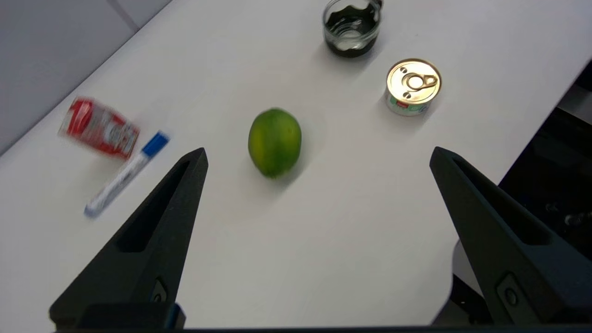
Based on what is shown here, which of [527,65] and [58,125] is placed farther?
[58,125]

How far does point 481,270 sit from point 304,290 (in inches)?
10.73

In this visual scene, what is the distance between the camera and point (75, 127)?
34.8 centimetres

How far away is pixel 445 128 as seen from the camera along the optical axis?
1.226ft

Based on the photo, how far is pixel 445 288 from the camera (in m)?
0.318

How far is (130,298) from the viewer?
6.3 cm

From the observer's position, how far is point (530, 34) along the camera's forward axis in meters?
0.398

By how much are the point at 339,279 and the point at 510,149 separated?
256mm

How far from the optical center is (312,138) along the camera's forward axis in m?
0.395

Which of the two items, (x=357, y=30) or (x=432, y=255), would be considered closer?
(x=432, y=255)

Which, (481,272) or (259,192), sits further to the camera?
(259,192)

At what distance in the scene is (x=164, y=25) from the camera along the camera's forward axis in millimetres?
497

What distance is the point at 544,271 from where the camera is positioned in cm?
6.7

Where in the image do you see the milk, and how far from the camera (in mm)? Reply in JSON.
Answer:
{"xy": [99, 128], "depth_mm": 371}

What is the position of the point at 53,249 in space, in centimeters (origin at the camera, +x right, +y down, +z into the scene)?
(-33.2, 10.5, 39.6)

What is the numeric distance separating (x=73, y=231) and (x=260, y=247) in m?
0.262

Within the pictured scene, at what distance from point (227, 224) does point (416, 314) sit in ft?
0.784

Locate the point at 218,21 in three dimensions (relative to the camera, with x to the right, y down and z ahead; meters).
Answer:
(-0.134, -0.243, 0.483)
